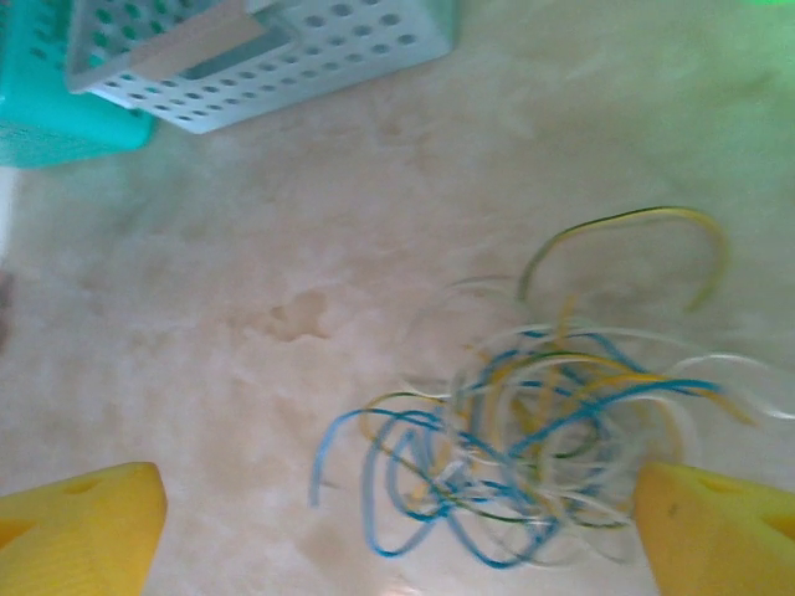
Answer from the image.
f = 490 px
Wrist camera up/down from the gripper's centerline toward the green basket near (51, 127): up
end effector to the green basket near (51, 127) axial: 25.0 centimetres
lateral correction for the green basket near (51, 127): left
